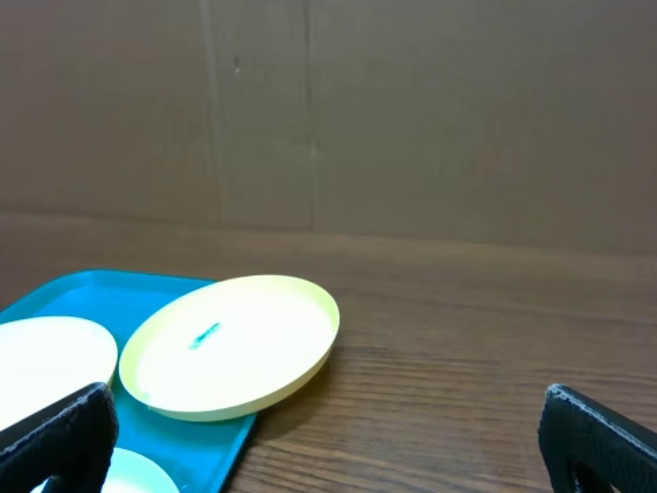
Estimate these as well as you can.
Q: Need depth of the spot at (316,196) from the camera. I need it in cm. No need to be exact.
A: 64 cm
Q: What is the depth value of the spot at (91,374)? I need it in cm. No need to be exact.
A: 37 cm
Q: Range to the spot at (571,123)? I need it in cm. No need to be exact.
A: 52 cm
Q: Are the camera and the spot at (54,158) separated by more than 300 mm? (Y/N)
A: Y
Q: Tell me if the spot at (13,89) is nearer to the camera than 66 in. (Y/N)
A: Y
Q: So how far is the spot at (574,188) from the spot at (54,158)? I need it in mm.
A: 780 mm
